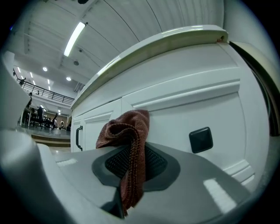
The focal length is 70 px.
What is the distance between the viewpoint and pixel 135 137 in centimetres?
9.2

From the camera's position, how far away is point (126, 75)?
0.588 feet

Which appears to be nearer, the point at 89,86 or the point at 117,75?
the point at 117,75

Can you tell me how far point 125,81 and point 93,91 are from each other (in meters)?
0.210

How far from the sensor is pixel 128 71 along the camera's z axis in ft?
0.590

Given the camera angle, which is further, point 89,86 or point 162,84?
point 89,86

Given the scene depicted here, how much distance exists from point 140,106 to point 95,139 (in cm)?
20.8

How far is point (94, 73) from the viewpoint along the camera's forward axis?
2539mm

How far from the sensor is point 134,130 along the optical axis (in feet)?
0.303

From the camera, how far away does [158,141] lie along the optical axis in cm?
10.5

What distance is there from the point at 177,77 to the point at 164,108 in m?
0.065

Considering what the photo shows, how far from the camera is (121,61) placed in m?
0.162

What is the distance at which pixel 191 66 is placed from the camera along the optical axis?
97 mm

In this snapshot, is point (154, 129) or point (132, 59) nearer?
point (154, 129)

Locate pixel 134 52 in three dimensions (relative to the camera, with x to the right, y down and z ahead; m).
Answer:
(-0.013, -0.149, 0.140)

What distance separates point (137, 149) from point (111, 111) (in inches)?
5.00

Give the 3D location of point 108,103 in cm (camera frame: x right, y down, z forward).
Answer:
(-9.4, -1.9, 18.9)
